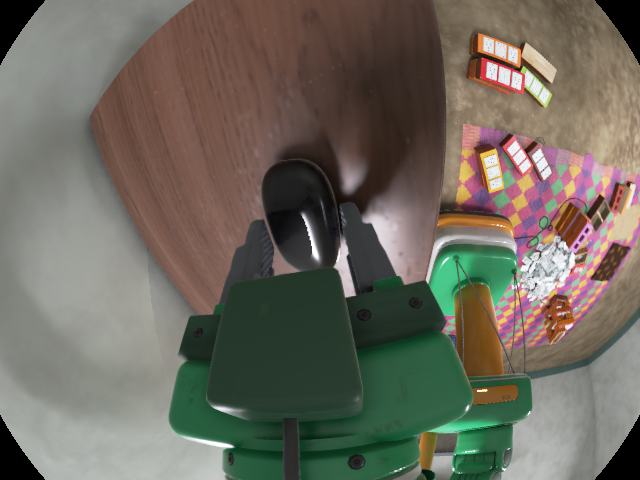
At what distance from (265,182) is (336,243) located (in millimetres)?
64

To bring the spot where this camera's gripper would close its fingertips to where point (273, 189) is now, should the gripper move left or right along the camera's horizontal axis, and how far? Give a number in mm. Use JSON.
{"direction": "left", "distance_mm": 18}

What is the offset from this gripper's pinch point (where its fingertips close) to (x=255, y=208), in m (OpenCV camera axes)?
(-0.046, -0.018, 0.028)

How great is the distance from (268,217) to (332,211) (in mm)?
44

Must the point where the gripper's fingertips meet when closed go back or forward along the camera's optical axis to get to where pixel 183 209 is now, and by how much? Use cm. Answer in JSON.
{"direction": "forward", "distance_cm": 6.2}

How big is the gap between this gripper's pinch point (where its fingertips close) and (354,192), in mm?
43

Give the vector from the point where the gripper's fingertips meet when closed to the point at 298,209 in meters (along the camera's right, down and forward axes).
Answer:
(-0.002, -0.009, -0.025)

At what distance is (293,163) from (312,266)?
2.99 inches

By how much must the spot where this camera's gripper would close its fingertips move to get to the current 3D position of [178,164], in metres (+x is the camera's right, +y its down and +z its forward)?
(-0.131, -0.066, 0.021)

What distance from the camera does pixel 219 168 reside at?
16.9 centimetres

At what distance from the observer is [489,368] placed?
1.445 feet

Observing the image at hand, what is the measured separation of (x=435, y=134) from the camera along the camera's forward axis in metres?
0.11

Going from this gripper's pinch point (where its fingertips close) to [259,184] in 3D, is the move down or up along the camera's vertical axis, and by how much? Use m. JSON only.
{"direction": "up", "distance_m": 0.035}

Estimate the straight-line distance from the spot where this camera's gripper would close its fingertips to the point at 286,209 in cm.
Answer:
2.6

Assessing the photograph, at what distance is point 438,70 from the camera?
0.08 meters

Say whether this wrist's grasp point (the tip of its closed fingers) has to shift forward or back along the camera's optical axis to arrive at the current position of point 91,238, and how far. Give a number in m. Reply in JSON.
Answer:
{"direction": "forward", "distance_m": 0.066}

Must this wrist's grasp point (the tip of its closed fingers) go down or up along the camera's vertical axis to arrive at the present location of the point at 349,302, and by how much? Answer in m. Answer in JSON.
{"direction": "down", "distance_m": 0.030}

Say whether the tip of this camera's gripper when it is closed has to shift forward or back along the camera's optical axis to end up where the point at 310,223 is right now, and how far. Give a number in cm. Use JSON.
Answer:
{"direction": "back", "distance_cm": 2.1}

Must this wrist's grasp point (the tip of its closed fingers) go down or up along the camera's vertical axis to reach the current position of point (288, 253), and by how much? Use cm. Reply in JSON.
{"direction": "down", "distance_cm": 1.9}

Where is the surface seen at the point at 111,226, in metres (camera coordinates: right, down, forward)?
(-0.365, -0.024, 0.262)
